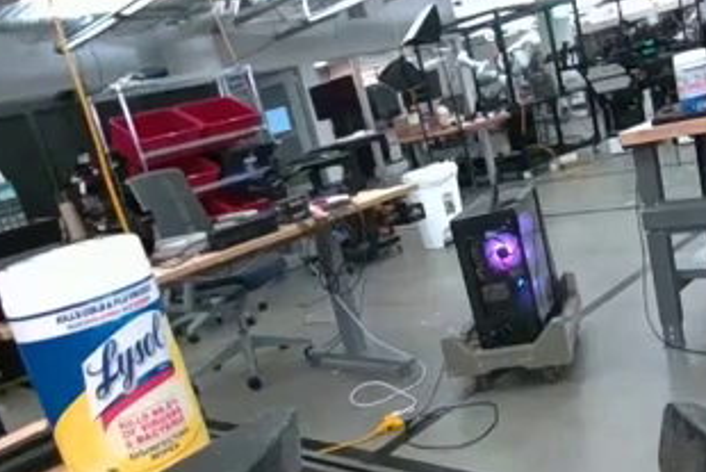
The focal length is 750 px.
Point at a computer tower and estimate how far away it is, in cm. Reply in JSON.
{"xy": [502, 245], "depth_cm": 250.9}
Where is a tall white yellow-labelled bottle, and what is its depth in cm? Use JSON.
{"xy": [80, 299], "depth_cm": 50.3}
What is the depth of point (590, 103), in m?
4.713
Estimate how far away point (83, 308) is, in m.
0.502
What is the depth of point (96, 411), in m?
0.516
